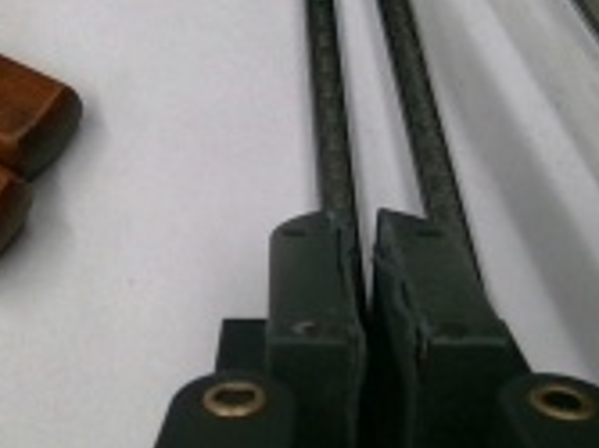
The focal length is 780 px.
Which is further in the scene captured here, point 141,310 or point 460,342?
point 141,310

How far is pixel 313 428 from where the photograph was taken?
0.072 meters

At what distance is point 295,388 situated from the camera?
7.1cm

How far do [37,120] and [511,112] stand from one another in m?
0.075

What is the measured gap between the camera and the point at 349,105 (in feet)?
0.420

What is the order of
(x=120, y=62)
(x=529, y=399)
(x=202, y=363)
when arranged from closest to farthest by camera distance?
(x=529, y=399) < (x=202, y=363) < (x=120, y=62)

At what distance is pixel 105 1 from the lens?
0.452ft

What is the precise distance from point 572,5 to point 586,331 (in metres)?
0.060

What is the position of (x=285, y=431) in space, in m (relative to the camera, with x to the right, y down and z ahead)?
(-0.001, 0.017, 0.062)

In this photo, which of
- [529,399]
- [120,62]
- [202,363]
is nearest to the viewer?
[529,399]

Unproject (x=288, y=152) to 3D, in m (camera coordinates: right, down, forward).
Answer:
(-0.002, -0.011, 0.125)

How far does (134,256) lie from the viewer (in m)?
0.117

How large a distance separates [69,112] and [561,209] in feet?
0.252

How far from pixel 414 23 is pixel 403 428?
0.268ft

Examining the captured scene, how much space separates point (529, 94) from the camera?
0.130 meters

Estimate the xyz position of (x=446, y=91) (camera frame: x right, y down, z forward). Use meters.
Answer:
(0.024, -0.022, 0.130)

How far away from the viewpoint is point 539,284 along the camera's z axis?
115 millimetres

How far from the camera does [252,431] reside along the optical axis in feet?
0.204

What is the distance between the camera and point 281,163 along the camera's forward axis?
0.124 metres

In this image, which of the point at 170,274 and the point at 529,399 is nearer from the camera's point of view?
the point at 529,399

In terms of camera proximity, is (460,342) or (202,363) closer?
(460,342)

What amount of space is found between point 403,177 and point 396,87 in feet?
0.075
